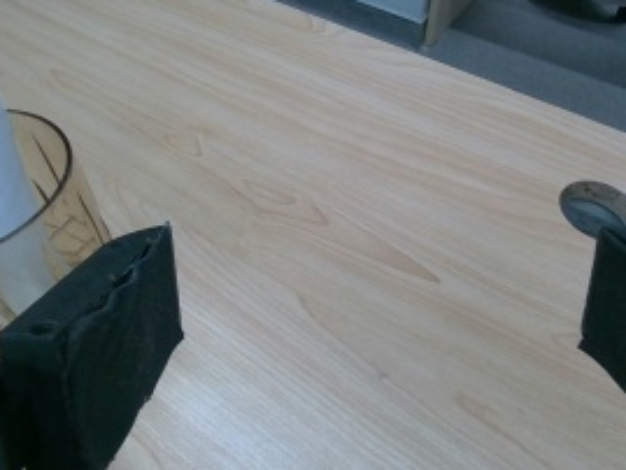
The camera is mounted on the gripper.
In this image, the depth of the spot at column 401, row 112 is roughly 35.7 centimeters.
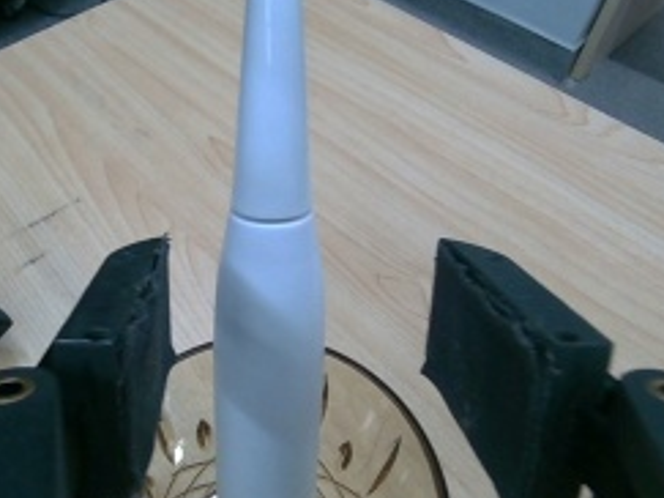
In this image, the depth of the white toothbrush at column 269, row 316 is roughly 9.5 centimeters.
